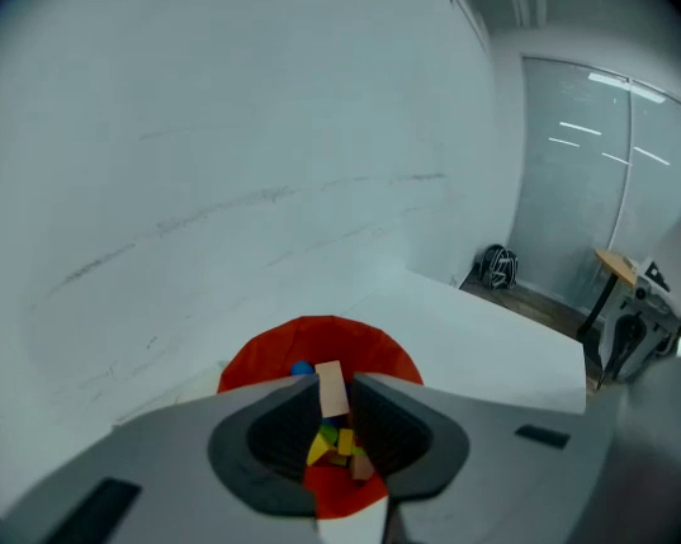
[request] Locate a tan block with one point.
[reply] x=332, y=397
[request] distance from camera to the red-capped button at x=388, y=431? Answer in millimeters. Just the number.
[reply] red-capped button not visible
